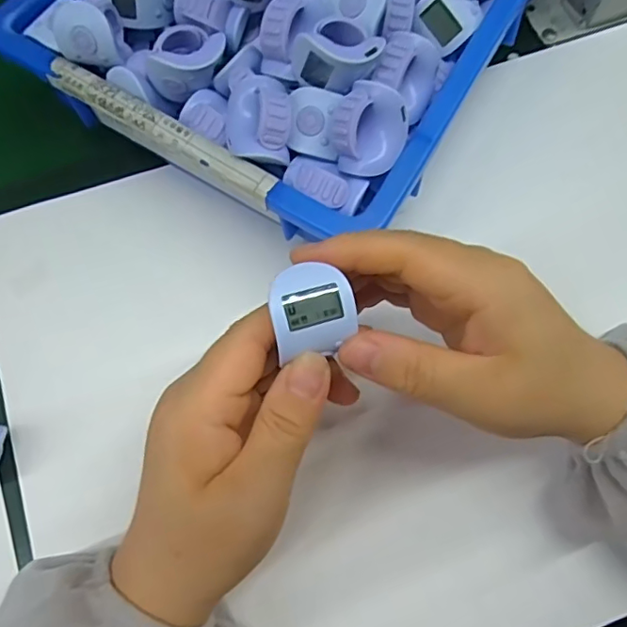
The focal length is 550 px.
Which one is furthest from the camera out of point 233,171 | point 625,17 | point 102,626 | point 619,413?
point 625,17

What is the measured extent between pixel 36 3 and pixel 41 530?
0.929 feet

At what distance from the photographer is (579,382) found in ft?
0.69

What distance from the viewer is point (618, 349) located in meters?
0.23

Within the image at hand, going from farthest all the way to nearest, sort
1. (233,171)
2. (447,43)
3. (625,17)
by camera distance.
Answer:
(625,17) > (447,43) > (233,171)

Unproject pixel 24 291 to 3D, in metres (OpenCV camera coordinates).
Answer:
(-0.161, -0.012, 0.309)

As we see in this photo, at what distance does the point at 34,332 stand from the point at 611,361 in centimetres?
28.7

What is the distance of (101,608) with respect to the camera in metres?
0.20

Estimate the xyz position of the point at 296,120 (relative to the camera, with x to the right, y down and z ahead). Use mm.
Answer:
(-8, -93, 265)

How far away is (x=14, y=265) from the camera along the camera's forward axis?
0.31 metres

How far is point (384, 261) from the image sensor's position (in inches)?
7.86

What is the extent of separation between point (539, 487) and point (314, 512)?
0.361 feet

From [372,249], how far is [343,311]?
0.082 feet

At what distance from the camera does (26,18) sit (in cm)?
30.5

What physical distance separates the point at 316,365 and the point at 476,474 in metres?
0.13

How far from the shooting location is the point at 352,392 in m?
0.24

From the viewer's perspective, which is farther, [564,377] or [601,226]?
[601,226]

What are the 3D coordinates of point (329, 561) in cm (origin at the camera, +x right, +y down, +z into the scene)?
(0.8, 12.1, 27.0)

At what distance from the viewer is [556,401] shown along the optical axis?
20.7 centimetres

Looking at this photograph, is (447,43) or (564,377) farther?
(447,43)

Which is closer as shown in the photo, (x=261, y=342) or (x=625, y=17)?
(x=261, y=342)

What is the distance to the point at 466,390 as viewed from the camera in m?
0.20

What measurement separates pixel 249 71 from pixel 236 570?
228 millimetres
